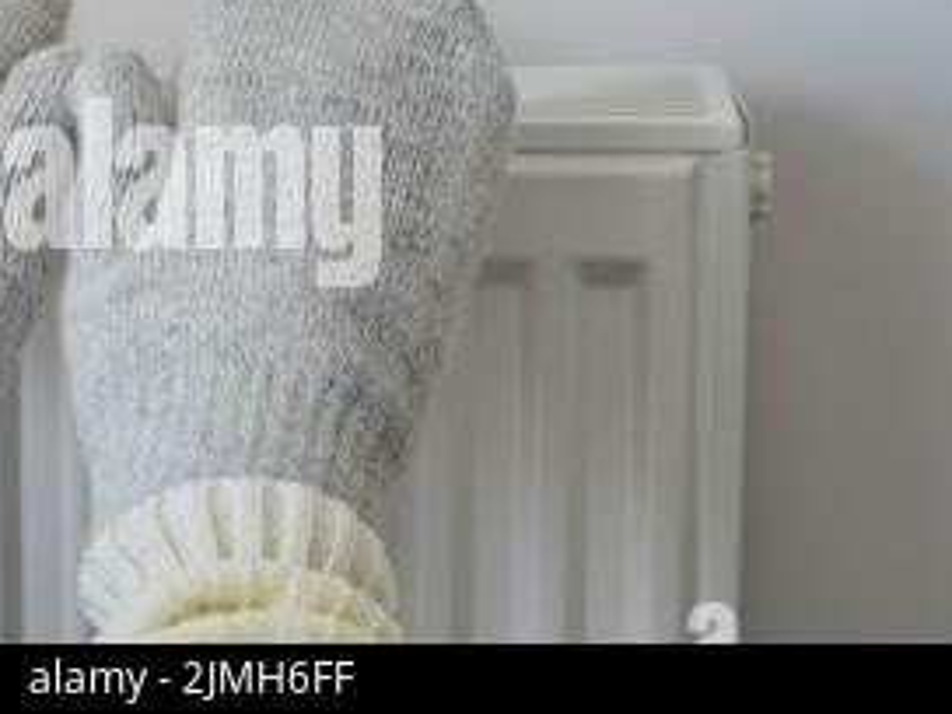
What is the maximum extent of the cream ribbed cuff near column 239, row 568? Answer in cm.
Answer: 9.9 centimetres
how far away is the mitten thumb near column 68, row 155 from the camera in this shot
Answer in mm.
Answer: 1506 millimetres
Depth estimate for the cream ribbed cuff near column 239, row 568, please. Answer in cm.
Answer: 133.3 centimetres
